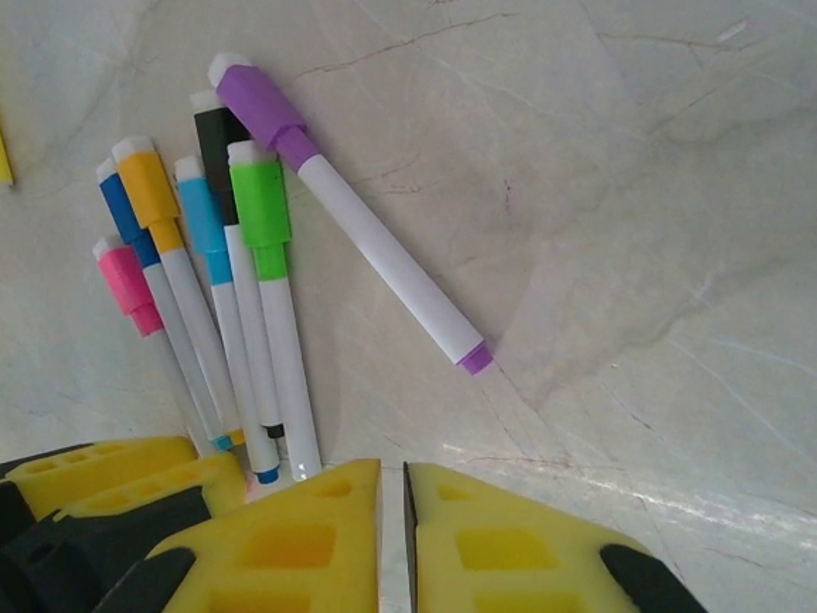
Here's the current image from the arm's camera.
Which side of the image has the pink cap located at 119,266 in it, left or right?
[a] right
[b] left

[b]

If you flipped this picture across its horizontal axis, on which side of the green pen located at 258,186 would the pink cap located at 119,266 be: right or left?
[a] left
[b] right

[a]

